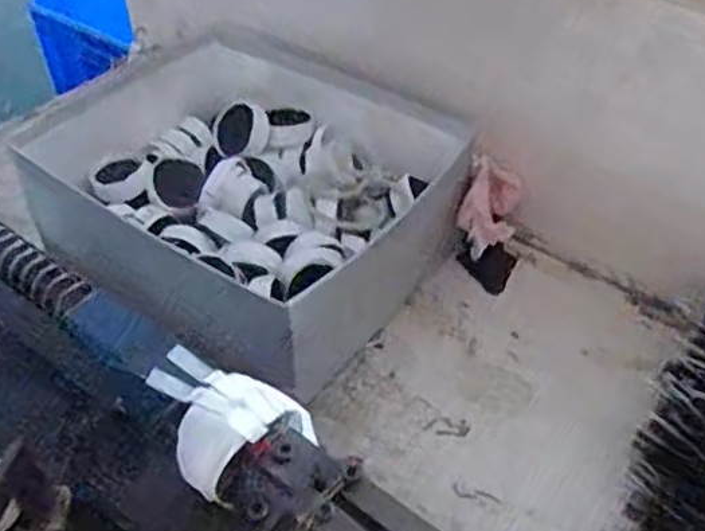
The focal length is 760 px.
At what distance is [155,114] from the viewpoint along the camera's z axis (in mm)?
742

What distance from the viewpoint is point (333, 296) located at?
0.54 metres

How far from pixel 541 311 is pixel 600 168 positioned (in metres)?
0.13

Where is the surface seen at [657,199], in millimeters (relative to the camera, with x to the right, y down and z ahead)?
(256, -55, 637)

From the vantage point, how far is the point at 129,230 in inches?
25.15

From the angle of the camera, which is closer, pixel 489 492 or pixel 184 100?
pixel 489 492

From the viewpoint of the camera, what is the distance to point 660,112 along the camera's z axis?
609 millimetres

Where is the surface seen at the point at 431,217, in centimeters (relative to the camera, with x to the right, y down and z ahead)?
(6.2, -3.8, 59.2)

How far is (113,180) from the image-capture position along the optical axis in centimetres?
68.8

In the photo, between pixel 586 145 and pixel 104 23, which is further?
pixel 104 23

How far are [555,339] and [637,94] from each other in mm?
209

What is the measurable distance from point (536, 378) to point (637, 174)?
0.19 meters

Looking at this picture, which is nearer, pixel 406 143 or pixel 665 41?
pixel 665 41

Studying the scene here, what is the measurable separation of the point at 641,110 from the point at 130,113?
46.0cm

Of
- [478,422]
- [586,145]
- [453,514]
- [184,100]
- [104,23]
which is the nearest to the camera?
[453,514]

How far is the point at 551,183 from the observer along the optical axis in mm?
660

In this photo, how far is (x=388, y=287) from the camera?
1.965 feet

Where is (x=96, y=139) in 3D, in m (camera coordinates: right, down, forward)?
(-0.237, -0.117, 0.706)

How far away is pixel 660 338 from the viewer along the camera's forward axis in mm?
616

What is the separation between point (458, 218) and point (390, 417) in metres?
0.18

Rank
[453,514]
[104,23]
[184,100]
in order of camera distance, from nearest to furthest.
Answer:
[453,514]
[184,100]
[104,23]

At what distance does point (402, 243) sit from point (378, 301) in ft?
0.16

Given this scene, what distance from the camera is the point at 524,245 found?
69.5cm
